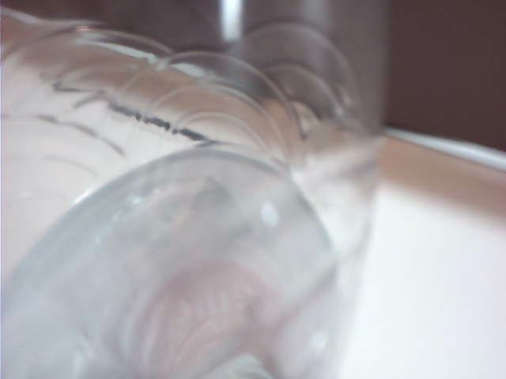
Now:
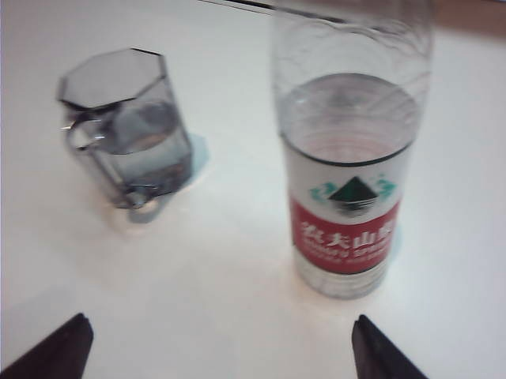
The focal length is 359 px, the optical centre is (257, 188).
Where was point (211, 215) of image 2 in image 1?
out of view
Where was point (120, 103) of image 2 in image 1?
out of view
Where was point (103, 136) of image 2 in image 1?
out of view
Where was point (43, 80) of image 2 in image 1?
out of view
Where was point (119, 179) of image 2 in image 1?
out of view
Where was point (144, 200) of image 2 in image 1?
out of view
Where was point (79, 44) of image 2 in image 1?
out of view
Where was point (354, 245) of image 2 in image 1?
out of view
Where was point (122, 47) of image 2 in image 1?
out of view
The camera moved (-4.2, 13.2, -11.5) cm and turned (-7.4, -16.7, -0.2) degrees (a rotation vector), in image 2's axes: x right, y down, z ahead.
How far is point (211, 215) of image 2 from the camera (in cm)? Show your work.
In image 1: out of view, so can't triangulate
Depth by eye ≈ 30.5 cm
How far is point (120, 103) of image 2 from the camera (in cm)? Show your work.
In image 1: out of view, so can't triangulate
Depth by eye ≈ 24.1 cm
